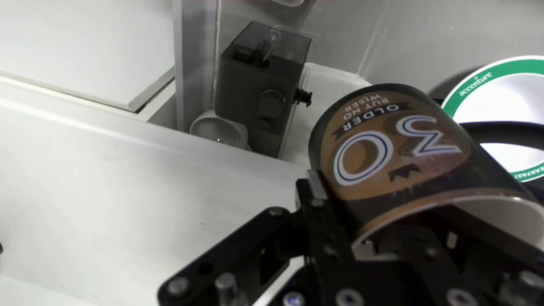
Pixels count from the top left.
the mug at <395, 145>–the dark boxy appliance at <259, 93> distance	20.1 centimetres.
farthest of the mug at <395, 145> and the point at <257, 80>	The point at <257, 80>.
nearest pick (the point at <473, 77>, the dark boxy appliance at <259, 93>)	The dark boxy appliance at <259, 93>.
the point at <344, 129> depth	15.1 centimetres.
